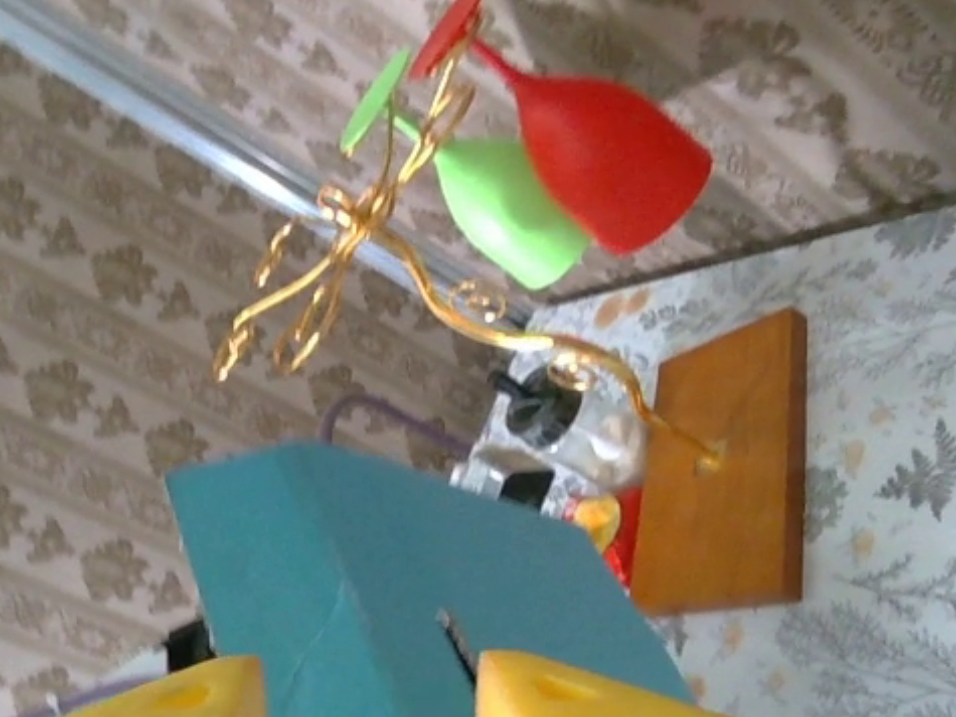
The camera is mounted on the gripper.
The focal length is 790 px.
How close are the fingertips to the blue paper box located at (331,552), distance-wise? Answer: 7.3 cm.
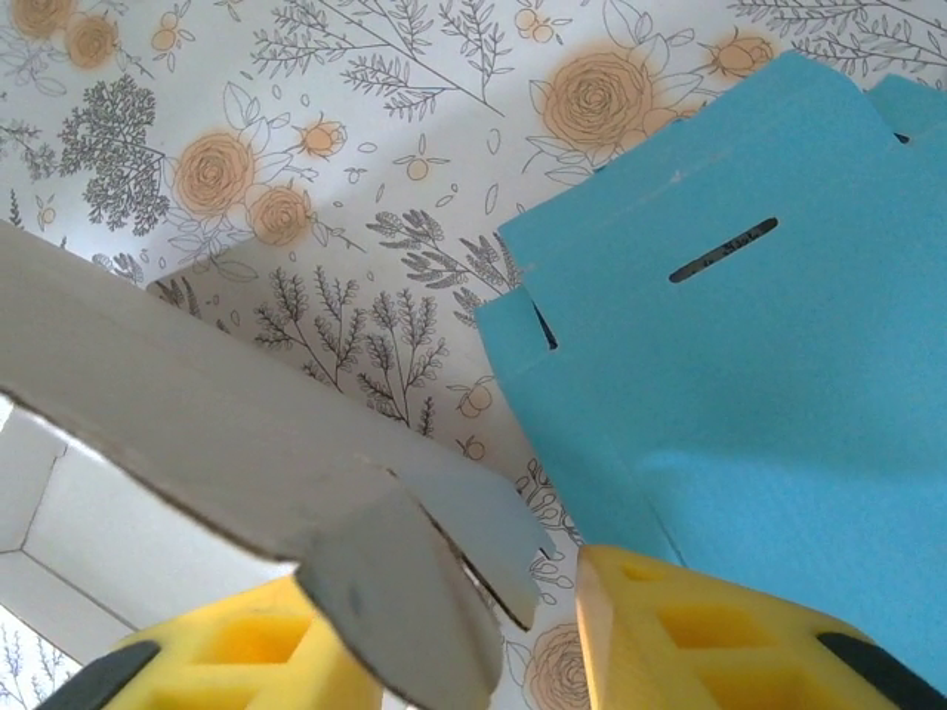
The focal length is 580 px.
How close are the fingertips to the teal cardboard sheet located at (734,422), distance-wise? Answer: 12.8 cm.
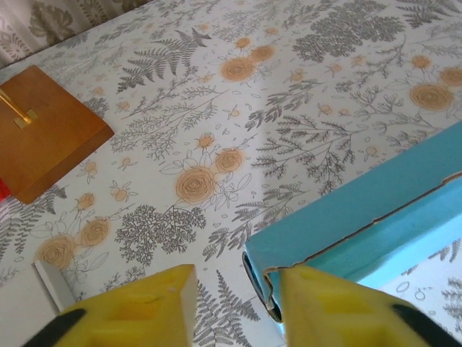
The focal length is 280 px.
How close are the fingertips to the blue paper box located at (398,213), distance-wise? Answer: 6.0 cm.
